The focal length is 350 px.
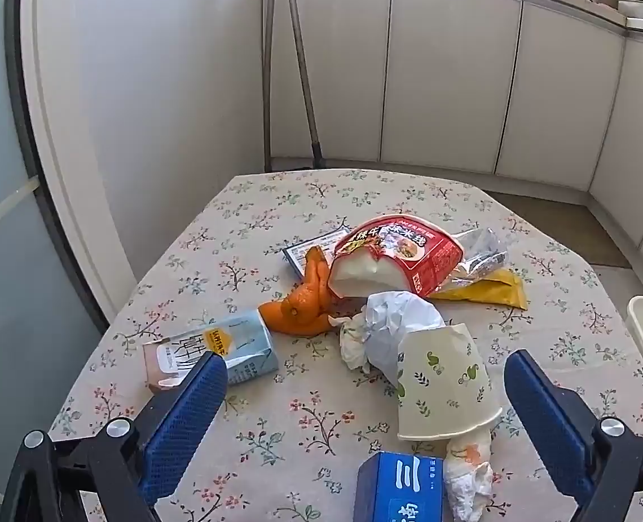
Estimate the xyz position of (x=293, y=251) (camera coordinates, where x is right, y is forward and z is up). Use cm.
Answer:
(-3.4, 41.4, 1.1)

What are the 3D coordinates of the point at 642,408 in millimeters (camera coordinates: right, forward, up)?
(316, 211, -154)

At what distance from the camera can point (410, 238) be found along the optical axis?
1.045 ft

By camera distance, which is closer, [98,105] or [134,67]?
[98,105]

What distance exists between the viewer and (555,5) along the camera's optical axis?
65.9cm

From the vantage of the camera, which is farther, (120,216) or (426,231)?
(120,216)

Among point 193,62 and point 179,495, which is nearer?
point 179,495

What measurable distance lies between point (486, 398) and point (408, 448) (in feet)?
0.237

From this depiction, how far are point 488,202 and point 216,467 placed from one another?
1.814ft

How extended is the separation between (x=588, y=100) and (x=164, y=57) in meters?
1.225

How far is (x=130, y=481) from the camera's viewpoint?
5.3 cm

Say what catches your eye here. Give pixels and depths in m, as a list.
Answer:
- floral cloth [312,428]: 0.258 m

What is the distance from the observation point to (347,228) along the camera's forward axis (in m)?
0.469

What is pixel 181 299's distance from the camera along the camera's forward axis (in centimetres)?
37.5

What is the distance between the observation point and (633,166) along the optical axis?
0.717 meters

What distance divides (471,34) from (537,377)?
108.1 cm

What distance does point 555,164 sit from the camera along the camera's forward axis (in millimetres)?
984

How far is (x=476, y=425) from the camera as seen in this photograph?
0.212 m
